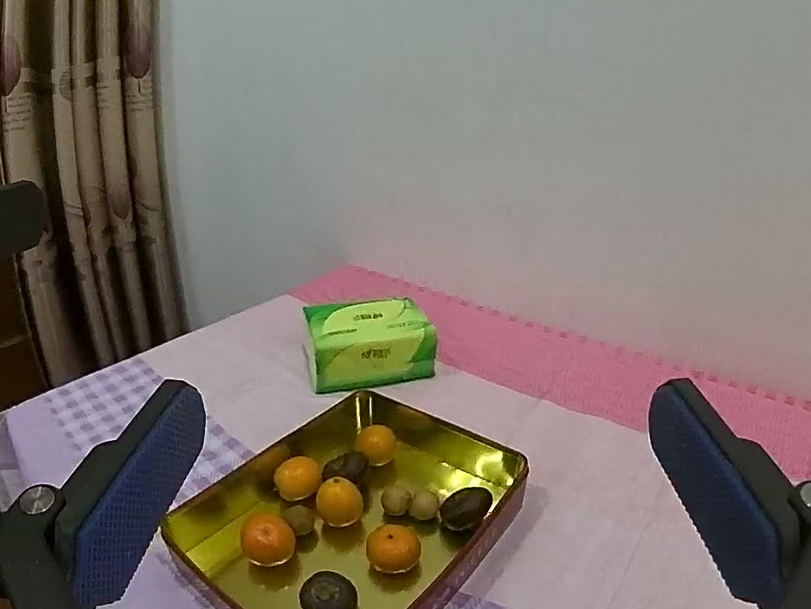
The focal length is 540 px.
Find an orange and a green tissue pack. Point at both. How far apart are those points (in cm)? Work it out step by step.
Orange: at (265, 537), depth: about 31.9 cm
Green tissue pack: at (366, 342), depth: about 54.0 cm
Gap in the image plane: about 11.2 cm
Depth gap = 54.0 - 31.9 = 22.1 cm
Distance = sqrt(gap in the image plane^2 + depth gap^2) = sqrt(11.2^2 + 22.1^2) = 24.8 cm
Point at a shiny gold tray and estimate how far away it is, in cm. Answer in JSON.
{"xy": [327, 436], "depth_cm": 44.4}
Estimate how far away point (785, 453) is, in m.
0.415
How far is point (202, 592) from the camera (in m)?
0.282
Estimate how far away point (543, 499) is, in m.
0.401
